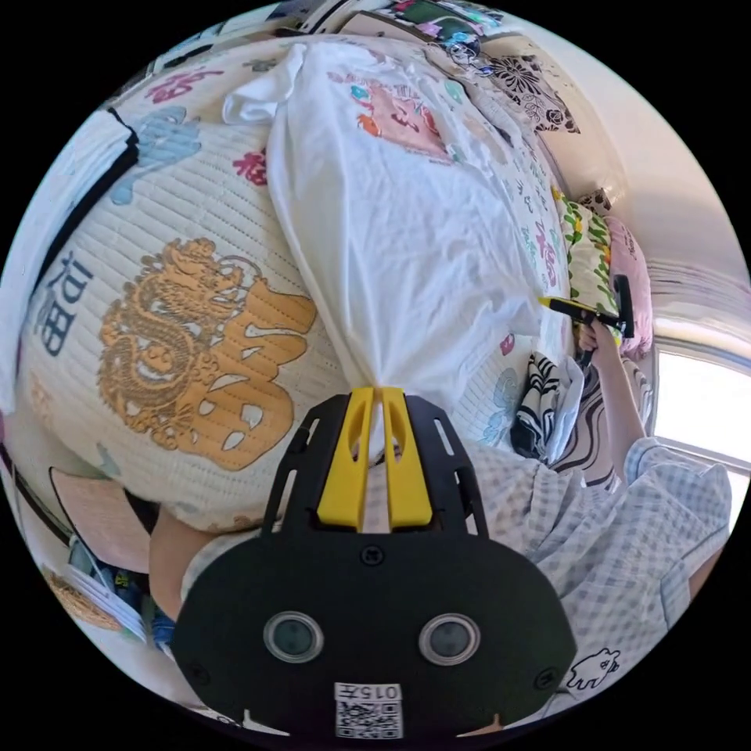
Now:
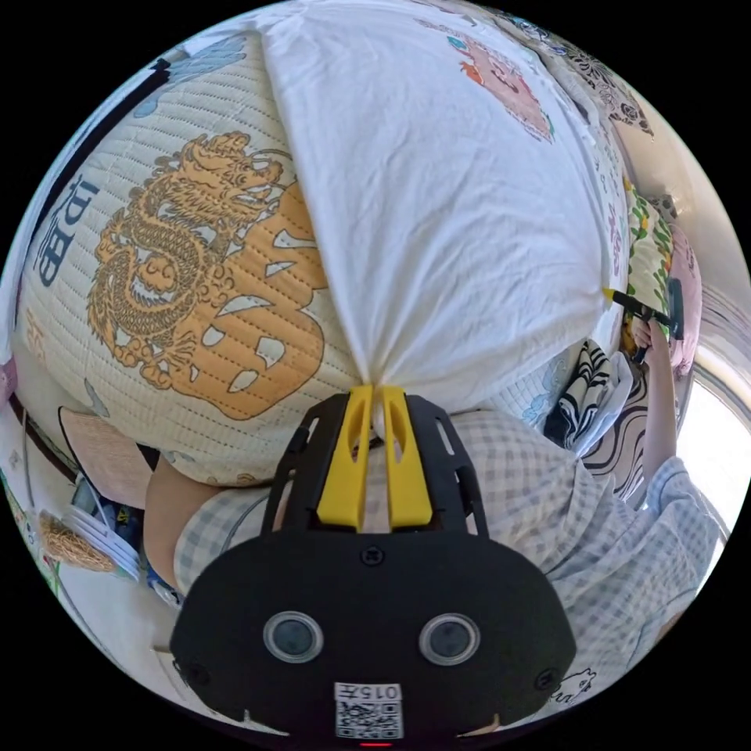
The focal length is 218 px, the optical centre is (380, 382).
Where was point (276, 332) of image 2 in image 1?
[254, 400]
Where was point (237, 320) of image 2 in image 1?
[224, 394]
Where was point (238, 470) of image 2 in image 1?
[234, 513]
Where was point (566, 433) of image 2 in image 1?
[534, 441]
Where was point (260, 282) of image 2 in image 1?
[238, 364]
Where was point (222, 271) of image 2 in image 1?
[209, 357]
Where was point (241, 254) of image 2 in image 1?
[222, 344]
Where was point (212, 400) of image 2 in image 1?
[211, 456]
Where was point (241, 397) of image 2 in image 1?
[233, 453]
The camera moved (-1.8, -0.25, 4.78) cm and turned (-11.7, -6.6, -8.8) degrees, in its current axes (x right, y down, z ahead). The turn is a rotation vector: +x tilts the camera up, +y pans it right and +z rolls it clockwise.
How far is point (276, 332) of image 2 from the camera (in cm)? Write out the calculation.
In image 1: (254, 400)
Lens distortion: too large to triangulate
Estimated depth ≈ 12.9 cm
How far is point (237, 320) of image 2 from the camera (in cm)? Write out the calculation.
In image 1: (224, 394)
Lens distortion: too large to triangulate
Estimated depth ≈ 11.6 cm
